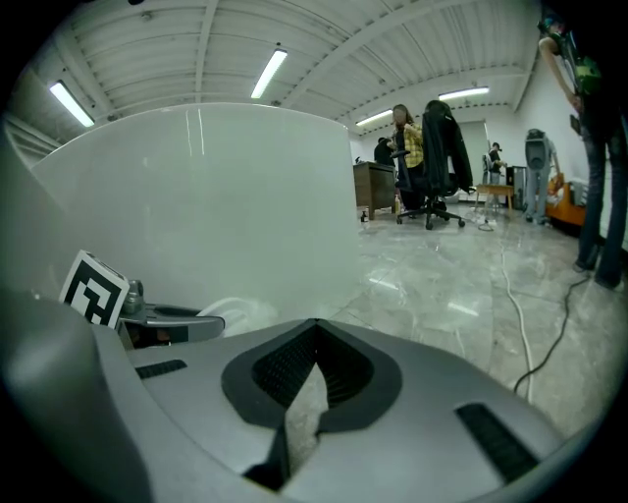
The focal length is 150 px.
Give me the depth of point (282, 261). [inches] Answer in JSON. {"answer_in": 13.8}
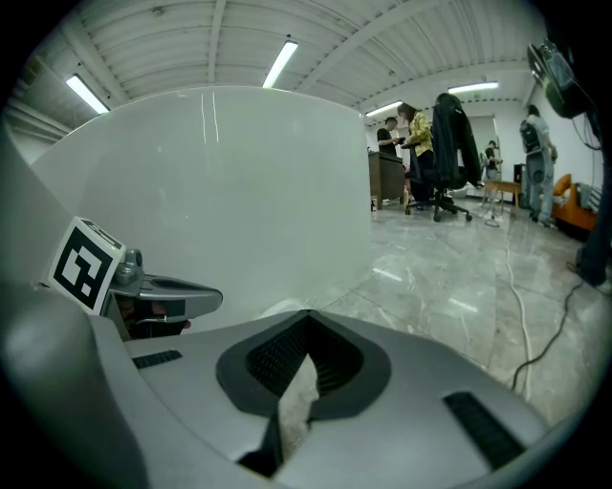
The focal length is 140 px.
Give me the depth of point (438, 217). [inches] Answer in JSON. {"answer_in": 37.0}
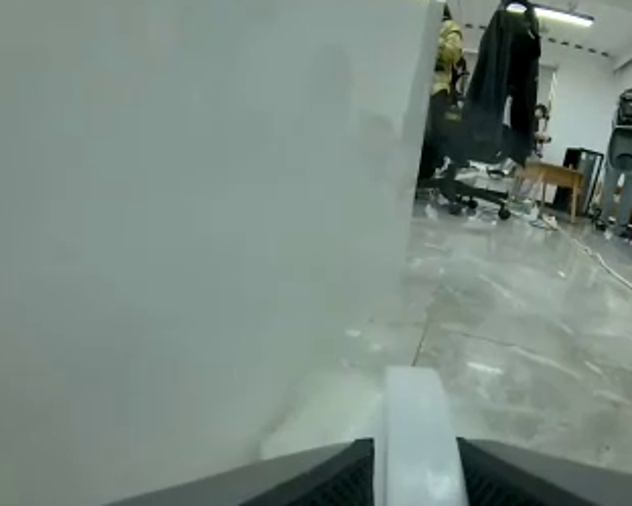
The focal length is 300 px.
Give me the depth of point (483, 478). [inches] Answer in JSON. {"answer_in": 2.5}
